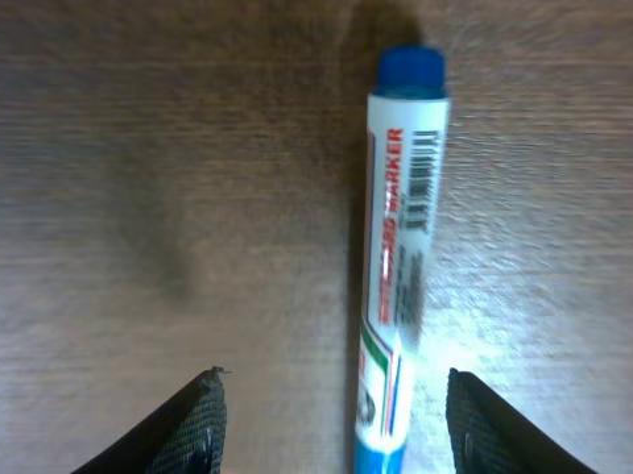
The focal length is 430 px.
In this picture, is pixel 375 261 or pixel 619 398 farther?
pixel 619 398

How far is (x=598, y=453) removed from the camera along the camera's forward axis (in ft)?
0.47

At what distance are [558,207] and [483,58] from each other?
43mm

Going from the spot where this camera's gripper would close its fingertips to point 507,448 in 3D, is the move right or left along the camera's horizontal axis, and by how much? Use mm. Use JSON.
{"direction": "right", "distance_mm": 24}

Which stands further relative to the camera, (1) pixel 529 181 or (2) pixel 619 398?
(2) pixel 619 398

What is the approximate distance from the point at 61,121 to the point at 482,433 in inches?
4.11

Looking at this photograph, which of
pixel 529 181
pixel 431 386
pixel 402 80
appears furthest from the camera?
pixel 431 386

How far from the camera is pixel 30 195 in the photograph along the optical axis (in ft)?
0.33

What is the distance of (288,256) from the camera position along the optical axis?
109 millimetres

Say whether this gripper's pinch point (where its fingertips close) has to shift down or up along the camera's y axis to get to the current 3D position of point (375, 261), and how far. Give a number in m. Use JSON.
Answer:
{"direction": "up", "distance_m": 0.029}

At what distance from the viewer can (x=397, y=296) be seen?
96 mm

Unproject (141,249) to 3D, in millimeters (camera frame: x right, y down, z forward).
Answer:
(-43, 3, 107)

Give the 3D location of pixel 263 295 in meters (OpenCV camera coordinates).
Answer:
(-0.014, 0.015, 0.113)

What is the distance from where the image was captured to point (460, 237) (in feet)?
0.35

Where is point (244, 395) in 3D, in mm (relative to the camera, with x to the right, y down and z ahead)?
(-21, 47, 127)

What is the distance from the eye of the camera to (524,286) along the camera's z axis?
0.373ft

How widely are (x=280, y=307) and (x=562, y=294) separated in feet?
0.26

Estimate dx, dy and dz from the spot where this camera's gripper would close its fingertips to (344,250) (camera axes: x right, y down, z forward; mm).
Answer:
(2, -31, 13)

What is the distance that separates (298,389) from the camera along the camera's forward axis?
126mm

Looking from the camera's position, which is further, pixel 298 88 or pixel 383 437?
pixel 383 437

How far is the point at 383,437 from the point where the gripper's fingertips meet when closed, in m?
0.03

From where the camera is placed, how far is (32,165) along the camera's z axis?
3.86 inches

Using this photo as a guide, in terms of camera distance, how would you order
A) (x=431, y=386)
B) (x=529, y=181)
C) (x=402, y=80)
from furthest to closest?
(x=431, y=386)
(x=529, y=181)
(x=402, y=80)

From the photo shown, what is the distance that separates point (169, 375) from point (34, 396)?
3.9 centimetres

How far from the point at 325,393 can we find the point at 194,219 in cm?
6.4

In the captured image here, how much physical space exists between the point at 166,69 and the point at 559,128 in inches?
3.50

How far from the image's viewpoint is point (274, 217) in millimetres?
104
